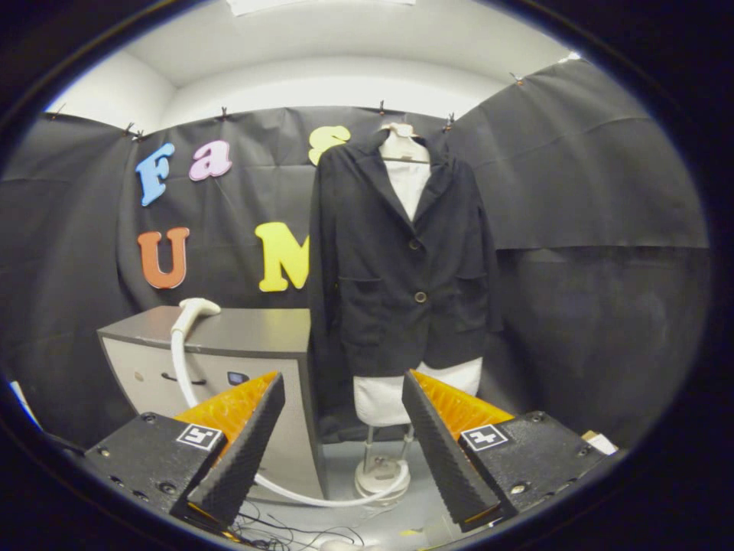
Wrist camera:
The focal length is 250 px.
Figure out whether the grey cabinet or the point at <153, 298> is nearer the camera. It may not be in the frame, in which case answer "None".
the grey cabinet

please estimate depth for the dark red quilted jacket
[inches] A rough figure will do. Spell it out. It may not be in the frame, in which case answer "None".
None

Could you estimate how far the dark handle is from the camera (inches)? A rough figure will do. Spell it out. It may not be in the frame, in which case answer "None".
fourteen inches

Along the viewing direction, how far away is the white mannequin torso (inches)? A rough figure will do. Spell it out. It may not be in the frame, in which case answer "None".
twenty-one inches

